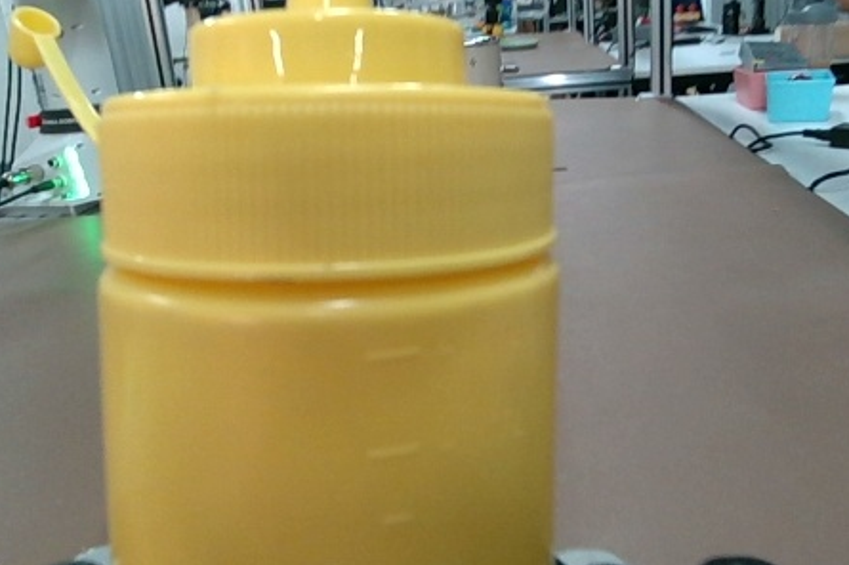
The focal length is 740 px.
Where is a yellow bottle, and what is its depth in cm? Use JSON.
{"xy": [325, 350], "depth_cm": 7.2}
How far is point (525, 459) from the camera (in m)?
0.085
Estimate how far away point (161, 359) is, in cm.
7.7
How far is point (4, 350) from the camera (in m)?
0.625
